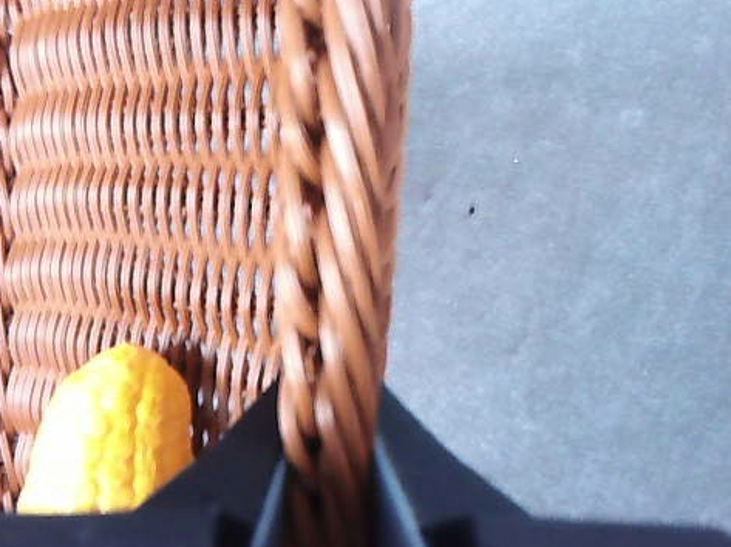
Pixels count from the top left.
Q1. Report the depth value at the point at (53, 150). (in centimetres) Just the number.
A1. 20.3

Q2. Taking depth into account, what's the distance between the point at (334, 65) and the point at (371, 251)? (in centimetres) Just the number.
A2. 2.5

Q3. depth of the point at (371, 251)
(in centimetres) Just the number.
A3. 9.4

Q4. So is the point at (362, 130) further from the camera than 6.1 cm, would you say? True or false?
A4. True.

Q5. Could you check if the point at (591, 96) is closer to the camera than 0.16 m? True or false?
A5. False.

